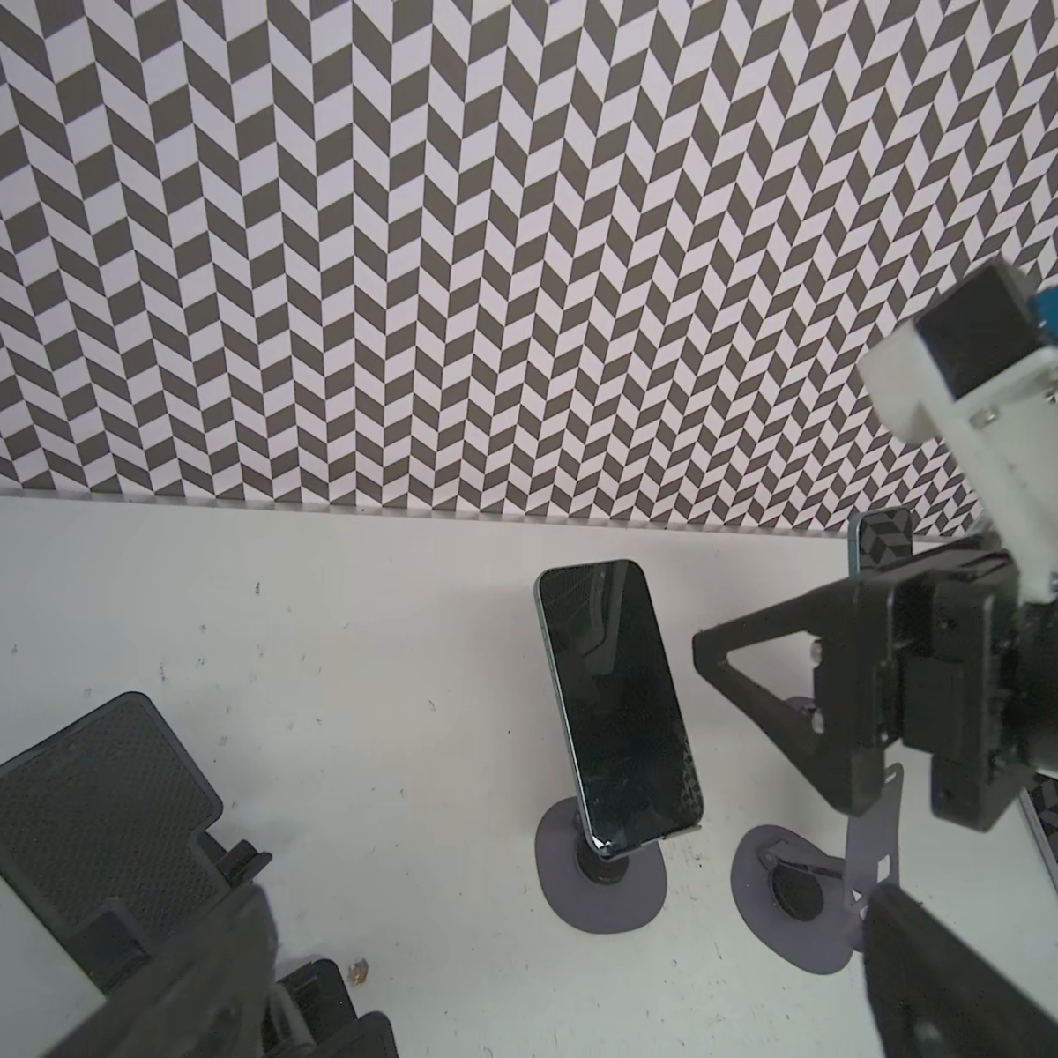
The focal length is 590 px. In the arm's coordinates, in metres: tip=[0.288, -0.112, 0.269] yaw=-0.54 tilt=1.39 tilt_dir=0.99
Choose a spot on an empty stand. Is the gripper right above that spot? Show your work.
Empty stand: pixel (793, 902)
Where the gripper would land: below the image
Error right in the image ≈ 0.209 m
Error up in the image ≈ 0.135 m
Image right, in the arm's axes = (cos(yaw), sin(yaw)) = (cos(-0.54), sin(-0.54)) = (0.858, -0.514)
Image up, in the arm's axes = (-sin(yaw), cos(yaw)) = (0.514, 0.858)
Move = error right * image right + error up * image up = 0.209 * (0.858, -0.514) + 0.135 * (0.514, 0.858) = (0.249, 0.008) m
Target = tip + move = (0.288, -0.112) + (0.249, 0.008) = (0.537, -0.104) m
Length of the move = sqrt(0.249^2 + 0.008^2) = 0.249 m
Lined up (within 0.02 m)? 0.249 >= 0.02, so no
